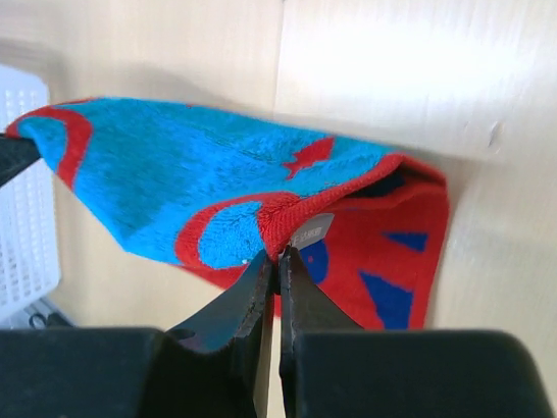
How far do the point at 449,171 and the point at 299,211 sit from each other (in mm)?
98

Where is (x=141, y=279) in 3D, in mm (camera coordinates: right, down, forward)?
(-144, 74, 428)

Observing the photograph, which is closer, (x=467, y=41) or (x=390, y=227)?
(x=467, y=41)

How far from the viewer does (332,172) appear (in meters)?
0.203

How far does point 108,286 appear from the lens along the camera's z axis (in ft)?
1.581

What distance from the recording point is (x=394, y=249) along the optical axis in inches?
8.72

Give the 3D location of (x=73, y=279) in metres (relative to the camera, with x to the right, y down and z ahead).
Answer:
(-0.272, 0.095, 0.545)

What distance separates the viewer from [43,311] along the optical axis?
23.78 inches

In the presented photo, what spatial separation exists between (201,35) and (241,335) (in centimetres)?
27.5

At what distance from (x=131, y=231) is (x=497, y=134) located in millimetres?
187

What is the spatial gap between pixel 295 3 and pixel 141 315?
0.352 m

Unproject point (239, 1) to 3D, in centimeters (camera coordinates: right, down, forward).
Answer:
(-2.6, -13.8, 26.7)

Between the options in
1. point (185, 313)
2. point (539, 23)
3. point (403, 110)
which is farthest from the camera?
point (185, 313)

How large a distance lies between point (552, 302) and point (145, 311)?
1.232 ft

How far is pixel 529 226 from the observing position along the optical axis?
0.181 meters

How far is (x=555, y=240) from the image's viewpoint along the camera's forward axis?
175 millimetres

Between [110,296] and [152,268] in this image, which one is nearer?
[152,268]

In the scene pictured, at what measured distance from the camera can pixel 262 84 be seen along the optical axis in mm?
268

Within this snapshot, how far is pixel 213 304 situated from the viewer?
0.308 ft

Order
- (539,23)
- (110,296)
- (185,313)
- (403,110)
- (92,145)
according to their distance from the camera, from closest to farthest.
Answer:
(539,23) < (403,110) < (92,145) < (185,313) < (110,296)

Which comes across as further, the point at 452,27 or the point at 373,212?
the point at 373,212

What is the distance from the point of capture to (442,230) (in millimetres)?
204

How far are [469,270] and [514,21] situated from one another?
0.388 feet
